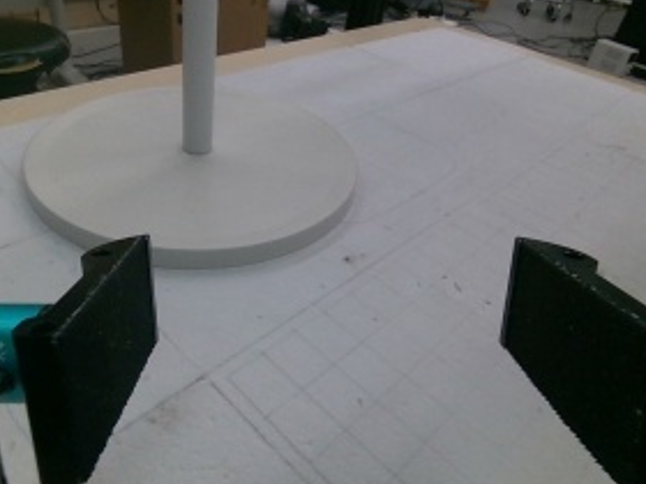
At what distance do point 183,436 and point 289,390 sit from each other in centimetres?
4.6

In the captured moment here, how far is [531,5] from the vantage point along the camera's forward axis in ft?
12.48

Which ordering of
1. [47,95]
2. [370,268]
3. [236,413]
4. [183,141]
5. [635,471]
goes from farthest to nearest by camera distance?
[47,95]
[183,141]
[370,268]
[236,413]
[635,471]

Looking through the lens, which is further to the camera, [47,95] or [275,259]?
[47,95]

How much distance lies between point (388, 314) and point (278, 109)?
212mm

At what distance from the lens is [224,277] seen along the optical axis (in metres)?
0.25

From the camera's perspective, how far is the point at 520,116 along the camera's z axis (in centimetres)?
48.2

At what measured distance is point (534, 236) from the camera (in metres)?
0.32

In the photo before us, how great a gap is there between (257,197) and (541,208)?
194mm

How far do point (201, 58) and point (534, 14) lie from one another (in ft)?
13.53

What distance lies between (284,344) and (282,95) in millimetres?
286

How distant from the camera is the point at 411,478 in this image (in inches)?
7.19

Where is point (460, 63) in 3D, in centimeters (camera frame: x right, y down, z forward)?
(15.7, -20.6, 59.1)

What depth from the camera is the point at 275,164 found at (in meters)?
0.33

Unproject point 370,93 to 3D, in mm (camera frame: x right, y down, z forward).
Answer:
(44, -141, 480)

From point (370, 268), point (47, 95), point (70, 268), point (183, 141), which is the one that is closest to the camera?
point (70, 268)

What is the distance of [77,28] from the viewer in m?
2.33

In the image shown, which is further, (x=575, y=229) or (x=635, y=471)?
(x=575, y=229)

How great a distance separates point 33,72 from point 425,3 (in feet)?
10.20

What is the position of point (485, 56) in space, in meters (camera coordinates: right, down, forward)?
(0.197, -0.226, 0.626)

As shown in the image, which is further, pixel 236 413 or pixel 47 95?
pixel 47 95

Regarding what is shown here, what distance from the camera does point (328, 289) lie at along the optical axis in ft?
0.84

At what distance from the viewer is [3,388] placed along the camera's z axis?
0.07 metres
